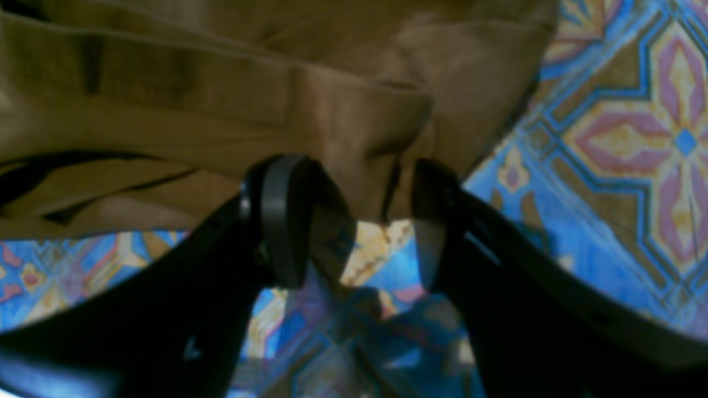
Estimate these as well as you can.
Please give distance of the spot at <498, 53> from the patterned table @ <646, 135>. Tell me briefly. approx 63 mm
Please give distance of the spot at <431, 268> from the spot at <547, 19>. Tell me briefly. approx 98 mm
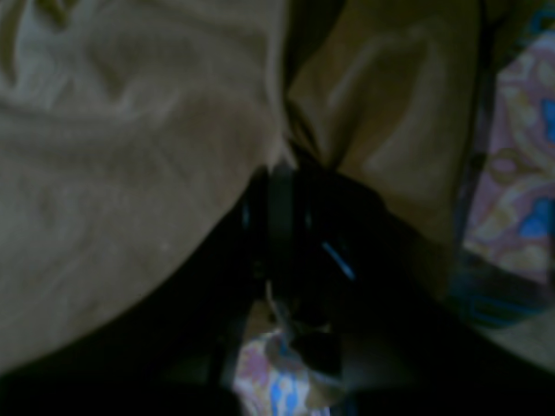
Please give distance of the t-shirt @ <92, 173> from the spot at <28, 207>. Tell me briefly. approx 47 mm
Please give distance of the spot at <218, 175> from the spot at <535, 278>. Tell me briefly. approx 126 mm
